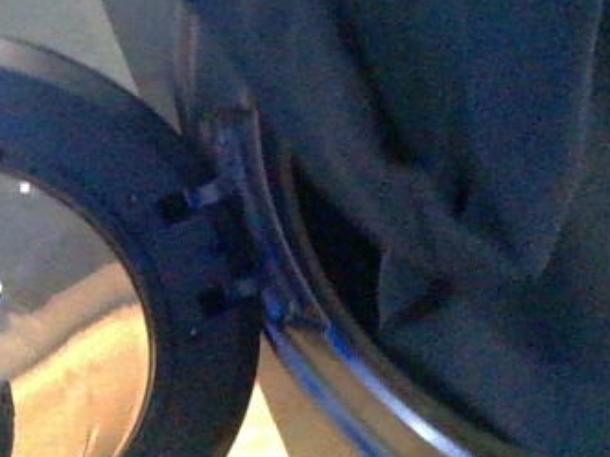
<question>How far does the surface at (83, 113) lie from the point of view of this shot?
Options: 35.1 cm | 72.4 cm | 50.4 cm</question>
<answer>50.4 cm</answer>
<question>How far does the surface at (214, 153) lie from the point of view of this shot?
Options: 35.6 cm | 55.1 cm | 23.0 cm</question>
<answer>55.1 cm</answer>
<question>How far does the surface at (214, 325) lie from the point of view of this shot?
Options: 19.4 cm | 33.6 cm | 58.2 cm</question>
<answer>58.2 cm</answer>
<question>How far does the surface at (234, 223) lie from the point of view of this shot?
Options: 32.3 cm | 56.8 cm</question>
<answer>56.8 cm</answer>
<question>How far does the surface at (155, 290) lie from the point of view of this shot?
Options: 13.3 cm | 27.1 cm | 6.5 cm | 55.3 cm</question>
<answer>55.3 cm</answer>
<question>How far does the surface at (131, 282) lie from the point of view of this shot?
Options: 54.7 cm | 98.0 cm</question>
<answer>54.7 cm</answer>
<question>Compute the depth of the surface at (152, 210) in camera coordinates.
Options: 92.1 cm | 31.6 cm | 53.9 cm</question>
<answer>53.9 cm</answer>
